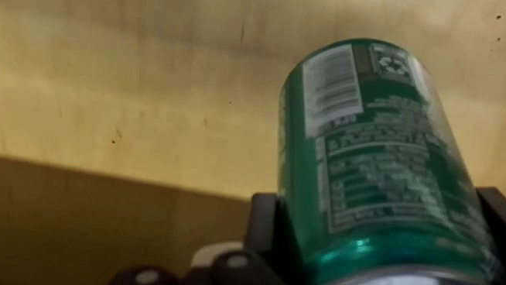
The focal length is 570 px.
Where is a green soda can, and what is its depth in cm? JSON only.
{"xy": [391, 230], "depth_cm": 12.1}
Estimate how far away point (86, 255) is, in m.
0.348
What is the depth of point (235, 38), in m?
0.264
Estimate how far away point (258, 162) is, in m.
0.301
